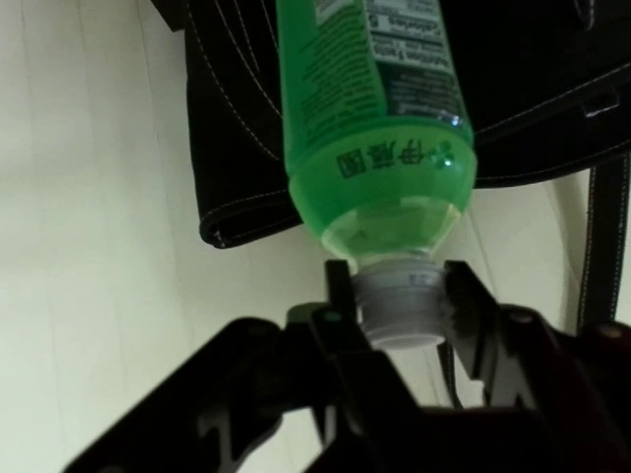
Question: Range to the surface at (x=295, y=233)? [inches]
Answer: 22.1 in

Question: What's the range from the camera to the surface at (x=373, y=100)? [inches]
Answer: 6.0 in

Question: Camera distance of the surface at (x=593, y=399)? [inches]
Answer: 3.6 in

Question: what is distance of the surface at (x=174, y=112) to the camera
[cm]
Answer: 61.8 cm

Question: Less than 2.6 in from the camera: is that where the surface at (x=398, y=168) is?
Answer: No

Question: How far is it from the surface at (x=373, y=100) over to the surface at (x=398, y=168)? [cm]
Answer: 2.2 cm

